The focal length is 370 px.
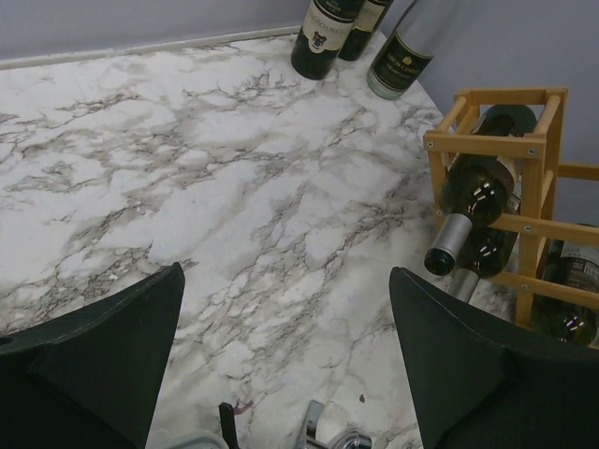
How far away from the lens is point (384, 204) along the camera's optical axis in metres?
0.58

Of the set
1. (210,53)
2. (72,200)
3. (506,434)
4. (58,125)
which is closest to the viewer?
(506,434)

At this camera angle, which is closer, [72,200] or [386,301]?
[72,200]

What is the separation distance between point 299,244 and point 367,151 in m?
0.22

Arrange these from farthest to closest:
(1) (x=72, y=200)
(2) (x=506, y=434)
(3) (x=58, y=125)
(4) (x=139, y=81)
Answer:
(4) (x=139, y=81) → (3) (x=58, y=125) → (1) (x=72, y=200) → (2) (x=506, y=434)

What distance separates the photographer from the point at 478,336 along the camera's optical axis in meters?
0.08

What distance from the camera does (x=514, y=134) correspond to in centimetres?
44.6

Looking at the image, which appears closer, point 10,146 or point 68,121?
point 10,146

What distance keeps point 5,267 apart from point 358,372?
406 mm

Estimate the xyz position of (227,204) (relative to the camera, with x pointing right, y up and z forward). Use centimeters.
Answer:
(-9.8, 3.2, 48.4)

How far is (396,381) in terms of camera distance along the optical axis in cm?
46.5

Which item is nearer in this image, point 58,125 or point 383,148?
point 58,125

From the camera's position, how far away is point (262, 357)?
42.0cm

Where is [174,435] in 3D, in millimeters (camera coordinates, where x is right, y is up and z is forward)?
(-128, -206, 362)

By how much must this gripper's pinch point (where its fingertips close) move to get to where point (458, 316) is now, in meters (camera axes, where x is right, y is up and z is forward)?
(0.046, -0.003, -0.056)

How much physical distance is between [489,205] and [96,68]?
534 mm

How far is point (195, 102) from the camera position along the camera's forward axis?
0.53 meters

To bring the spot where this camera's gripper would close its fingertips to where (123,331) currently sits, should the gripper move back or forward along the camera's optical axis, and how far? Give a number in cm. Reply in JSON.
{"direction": "back", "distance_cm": 5.1}

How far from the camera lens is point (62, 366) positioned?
0.239 feet

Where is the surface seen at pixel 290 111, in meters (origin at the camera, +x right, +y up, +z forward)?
(-0.019, 0.188, 0.588)

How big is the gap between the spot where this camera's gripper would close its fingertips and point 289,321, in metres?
0.31

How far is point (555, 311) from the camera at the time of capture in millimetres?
487

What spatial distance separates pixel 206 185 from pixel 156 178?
0.203 ft

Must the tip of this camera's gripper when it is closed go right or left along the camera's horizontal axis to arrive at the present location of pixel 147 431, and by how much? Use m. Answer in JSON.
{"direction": "left", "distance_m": 0.043}

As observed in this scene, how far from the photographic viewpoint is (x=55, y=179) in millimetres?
421

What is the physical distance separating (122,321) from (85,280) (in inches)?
13.65

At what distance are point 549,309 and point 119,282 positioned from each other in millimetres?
548
